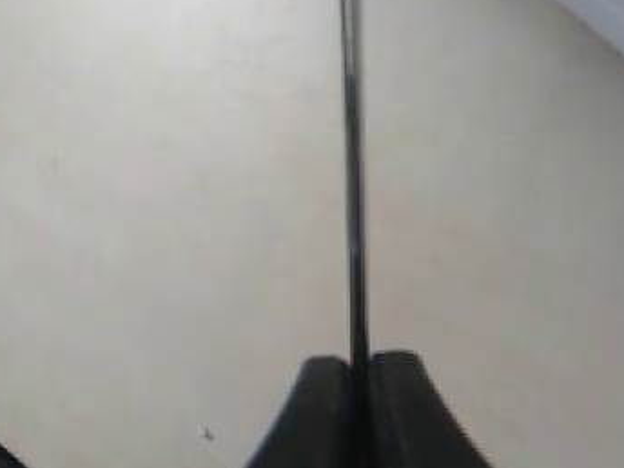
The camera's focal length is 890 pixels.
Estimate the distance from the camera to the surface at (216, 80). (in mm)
256 mm

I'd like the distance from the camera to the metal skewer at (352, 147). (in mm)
232 mm

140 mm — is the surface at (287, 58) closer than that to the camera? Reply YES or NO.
NO

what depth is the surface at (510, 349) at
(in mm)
210 mm

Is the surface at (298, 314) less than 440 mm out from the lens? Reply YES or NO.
YES

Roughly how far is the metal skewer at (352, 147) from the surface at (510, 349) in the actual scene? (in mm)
65 mm

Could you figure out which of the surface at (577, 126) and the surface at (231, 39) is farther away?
the surface at (231, 39)

